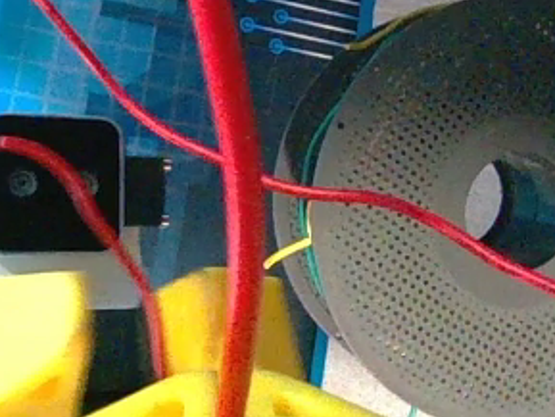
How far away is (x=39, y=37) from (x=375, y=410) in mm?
516

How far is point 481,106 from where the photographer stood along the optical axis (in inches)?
13.27

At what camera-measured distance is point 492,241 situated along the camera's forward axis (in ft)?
1.333

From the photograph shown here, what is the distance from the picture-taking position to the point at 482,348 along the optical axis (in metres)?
0.353

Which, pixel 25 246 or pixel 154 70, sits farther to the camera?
pixel 154 70

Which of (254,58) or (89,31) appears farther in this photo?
(254,58)

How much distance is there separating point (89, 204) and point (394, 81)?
0.157 m

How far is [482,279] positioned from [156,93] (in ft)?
1.847

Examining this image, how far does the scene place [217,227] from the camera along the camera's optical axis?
0.855 metres

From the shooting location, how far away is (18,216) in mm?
217

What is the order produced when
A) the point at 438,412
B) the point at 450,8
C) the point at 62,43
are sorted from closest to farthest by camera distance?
the point at 450,8
the point at 438,412
the point at 62,43

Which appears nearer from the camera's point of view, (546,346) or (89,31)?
(546,346)

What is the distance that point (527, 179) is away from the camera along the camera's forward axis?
389 mm

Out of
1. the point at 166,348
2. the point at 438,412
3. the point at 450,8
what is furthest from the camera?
the point at 438,412

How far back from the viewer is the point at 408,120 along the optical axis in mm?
329

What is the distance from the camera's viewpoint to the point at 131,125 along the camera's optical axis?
32.66 inches

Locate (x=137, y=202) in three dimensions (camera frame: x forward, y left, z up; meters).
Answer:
(0.230, 0.043, 0.002)

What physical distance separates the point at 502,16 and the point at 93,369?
0.236 metres

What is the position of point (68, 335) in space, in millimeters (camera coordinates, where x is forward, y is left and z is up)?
(130, 36, -22)

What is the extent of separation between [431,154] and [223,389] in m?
0.272

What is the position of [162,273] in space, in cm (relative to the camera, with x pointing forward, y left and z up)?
(83.7, 12.8, -7.1)

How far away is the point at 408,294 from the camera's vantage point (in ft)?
1.119

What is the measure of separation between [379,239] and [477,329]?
0.209 ft
